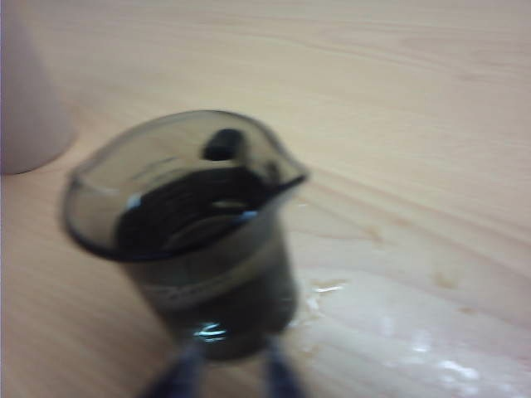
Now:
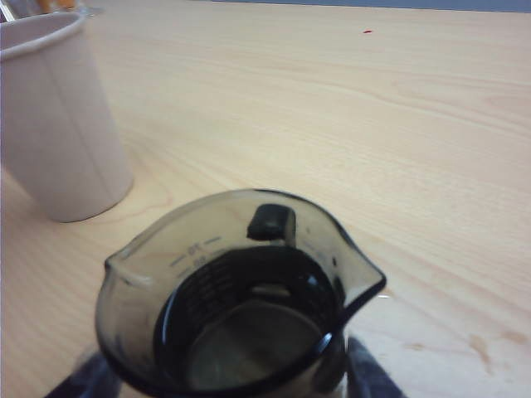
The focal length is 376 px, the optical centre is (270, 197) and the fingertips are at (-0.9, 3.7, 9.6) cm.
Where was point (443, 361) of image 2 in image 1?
[343, 245]
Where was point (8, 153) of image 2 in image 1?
out of view
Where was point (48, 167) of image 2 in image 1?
out of view
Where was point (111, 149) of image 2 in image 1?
[49, 101]
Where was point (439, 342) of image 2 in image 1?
[342, 232]
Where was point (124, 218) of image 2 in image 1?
[70, 166]
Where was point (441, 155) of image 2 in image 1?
[358, 90]
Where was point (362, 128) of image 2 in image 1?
[292, 72]
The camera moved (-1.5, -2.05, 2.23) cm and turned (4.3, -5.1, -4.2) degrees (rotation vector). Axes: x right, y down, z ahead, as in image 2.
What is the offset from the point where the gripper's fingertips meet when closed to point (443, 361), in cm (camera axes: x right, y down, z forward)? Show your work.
Same point in image 1: (343, 245)
Lens distortion: small
Corrected for the turn = (343, 245) rotated by (-4.3, 5.1, 4.2) degrees = (375, 282)
Disparity in y = 282 - 361 = -79 px
Pixels from centre = 282 - 197 = 85 px
Depth = (focal length × move down - pixels from centre × move ahead) / disparity = (376 × (-2.05) - 85 × 2.23) / (-79) = (-770.8 - 189.55) / (-79) = -960.35 / (-79) = 12.2 cm
Right of the camera = (x - centre x) × depth / focal length = (443 - 270) × 12.2 / 376 = 5.6 cm
Down from the camera = (y - centre y) × depth / focal length = (361 - 197) × 12.2 / 376 = 5.3 cm
Offset = (right, down, depth) - fingertips = (5.6, 5.3, 12.2) - (-0.9, 3.7, 9.6) = (6.5, 1.6, 2.6) cm
Between the fingers? no
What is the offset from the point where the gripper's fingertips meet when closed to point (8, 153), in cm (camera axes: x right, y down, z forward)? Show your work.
Same point in image 1: out of view, so can't triangulate
Depth ≈ 17.7 cm
Right of the camera = (x - centre x) × depth / focal length = (8 - 270) × 17.7 / 376 = -12.3 cm
Down from the camera = (y - centre y) × depth / focal length = (153 - 197) × 17.7 / 376 = -2.1 cm
Offset = (right, down, depth) - fingertips = (-12.3, -2.1, 17.7) - (-0.9, 3.7, 9.6) = (-11.4, -5.8, 8.1) cm
Between the fingers? no
